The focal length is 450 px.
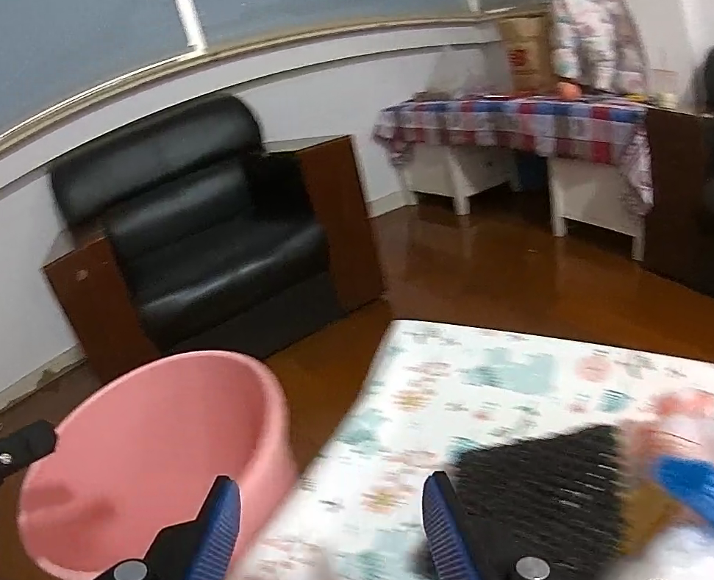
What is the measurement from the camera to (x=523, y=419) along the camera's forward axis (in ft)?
0.900

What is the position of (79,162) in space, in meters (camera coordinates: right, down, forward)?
(-0.969, -0.499, 1.356)

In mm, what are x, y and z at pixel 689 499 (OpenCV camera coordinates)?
(138, 77, 133)

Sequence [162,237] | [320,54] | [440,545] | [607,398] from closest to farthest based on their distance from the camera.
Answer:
[440,545], [607,398], [162,237], [320,54]

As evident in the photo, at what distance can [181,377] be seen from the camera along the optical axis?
37.3 centimetres

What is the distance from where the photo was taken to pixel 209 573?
78 mm

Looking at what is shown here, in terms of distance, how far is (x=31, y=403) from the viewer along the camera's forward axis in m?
1.449

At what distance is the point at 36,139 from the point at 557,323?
73.05 inches

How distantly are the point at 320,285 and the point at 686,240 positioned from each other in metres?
1.138

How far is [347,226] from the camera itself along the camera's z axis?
1.308 meters

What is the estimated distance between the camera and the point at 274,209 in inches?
56.90

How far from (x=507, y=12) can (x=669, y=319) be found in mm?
1925

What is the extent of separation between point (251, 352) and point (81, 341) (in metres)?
0.484

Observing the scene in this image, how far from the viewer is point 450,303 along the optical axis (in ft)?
4.566

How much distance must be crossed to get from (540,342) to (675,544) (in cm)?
20.3

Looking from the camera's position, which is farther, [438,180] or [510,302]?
[438,180]

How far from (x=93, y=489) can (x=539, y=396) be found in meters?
0.376

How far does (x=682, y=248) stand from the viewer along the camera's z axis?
3.701 feet

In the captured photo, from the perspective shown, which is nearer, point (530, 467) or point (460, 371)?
point (530, 467)

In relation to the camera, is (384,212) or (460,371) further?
(384,212)

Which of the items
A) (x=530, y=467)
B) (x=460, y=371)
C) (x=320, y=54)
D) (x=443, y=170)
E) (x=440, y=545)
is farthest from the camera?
(x=443, y=170)

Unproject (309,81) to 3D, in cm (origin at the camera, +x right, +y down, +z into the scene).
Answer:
(-19.6, -94.5, 187.9)

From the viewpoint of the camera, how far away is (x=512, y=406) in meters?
0.286
